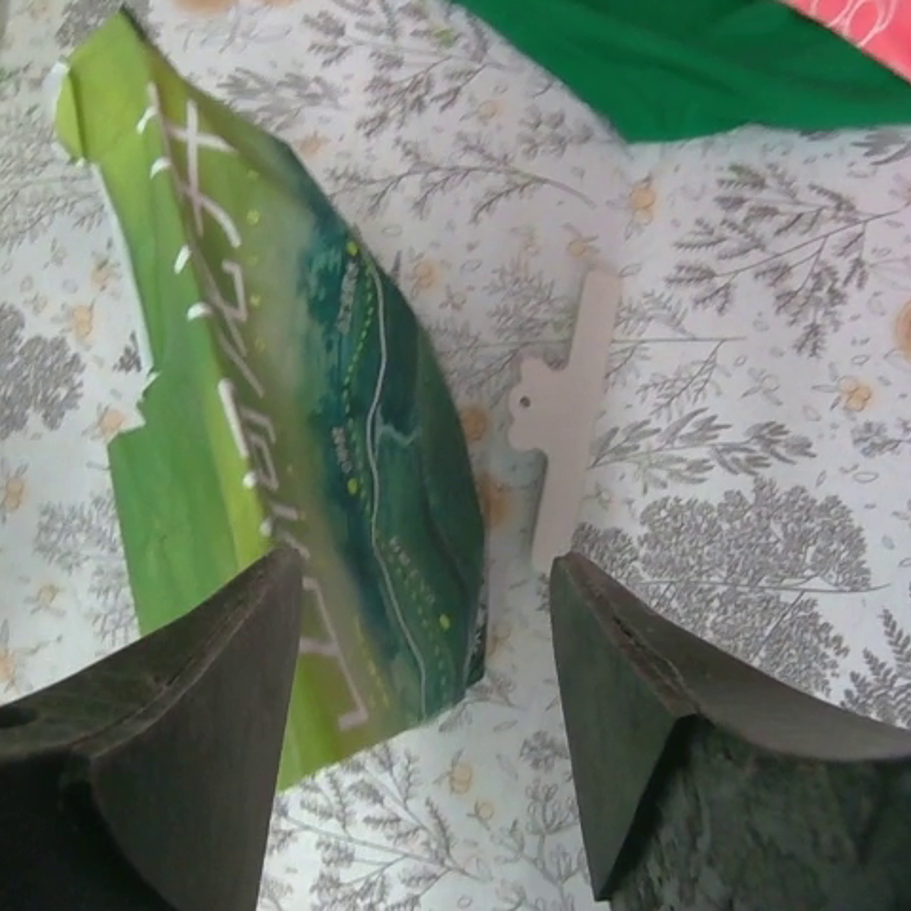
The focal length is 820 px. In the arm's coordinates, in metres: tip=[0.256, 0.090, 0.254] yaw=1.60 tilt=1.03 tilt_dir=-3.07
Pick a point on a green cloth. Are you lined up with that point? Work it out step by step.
Green cloth: at (686, 67)
Where the gripper would land if it went straight down: (475, 582)
Gap right in the picture ≈ 0.107 m
Gap up in the picture ≈ 0.246 m
Picture right, in the arm's axes = (cos(yaw), sin(yaw)) = (cos(1.60), sin(1.60)) = (-0.029, 1.000)
Picture up, in the arm's axes = (-sin(yaw), cos(yaw)) = (-1.000, -0.029)
Move = gap right × picture right + gap up × picture up = 0.107 × (-0.029, 1.000) + 0.246 × (-1.000, -0.029) = (-0.249, 0.100) m
Target = tip + move = (0.256, 0.090) + (-0.249, 0.100) = (0.007, 0.190) m
Distance to move = √((-0.249)² + 0.100²) = 0.268 m
Lined up (within 0.02 m)? 0.268 ≥ 0.02, so no
